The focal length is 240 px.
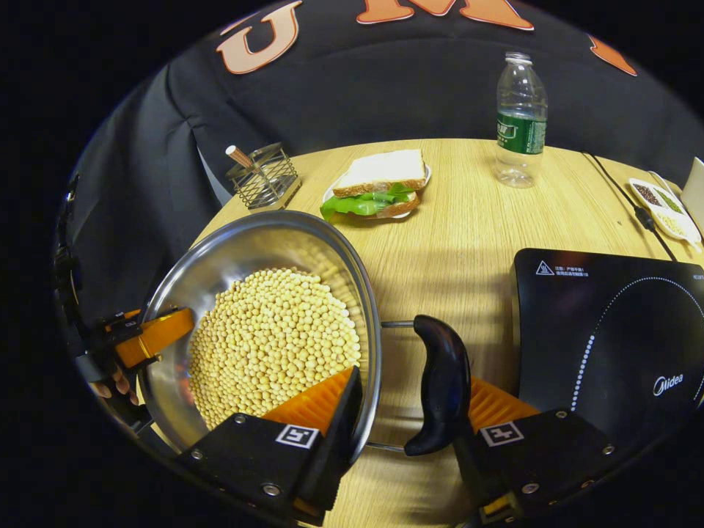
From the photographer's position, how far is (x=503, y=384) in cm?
10.7

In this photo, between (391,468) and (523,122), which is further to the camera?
(523,122)

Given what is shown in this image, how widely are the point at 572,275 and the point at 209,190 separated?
97.3 cm

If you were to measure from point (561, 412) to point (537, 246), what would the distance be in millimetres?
163

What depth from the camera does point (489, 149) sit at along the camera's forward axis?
28.4 cm

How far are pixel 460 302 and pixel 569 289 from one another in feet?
0.255

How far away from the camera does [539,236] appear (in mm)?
164

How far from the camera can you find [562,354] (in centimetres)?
7.7

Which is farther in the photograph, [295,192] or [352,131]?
[352,131]

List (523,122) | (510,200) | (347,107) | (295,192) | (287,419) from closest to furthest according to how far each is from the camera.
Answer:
(287,419) → (523,122) → (510,200) → (295,192) → (347,107)

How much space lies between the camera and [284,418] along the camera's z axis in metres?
0.077

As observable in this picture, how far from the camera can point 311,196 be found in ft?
1.098

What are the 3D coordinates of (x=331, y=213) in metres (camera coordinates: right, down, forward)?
(-0.022, -0.060, 0.244)

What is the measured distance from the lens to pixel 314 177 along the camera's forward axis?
0.379 m

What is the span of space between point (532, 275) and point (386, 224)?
150 millimetres

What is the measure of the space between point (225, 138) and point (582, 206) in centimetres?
87.8

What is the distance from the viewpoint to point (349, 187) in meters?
0.229

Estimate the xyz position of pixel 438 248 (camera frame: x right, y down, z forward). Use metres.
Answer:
(0.072, -0.016, 0.194)

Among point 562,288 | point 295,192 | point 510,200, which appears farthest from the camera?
point 295,192

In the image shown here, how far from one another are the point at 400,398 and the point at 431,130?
53.5 centimetres

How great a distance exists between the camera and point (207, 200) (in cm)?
76.5

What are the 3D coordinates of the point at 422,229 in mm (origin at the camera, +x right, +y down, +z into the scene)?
(64, -38, 214)

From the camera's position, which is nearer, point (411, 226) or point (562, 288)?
point (562, 288)
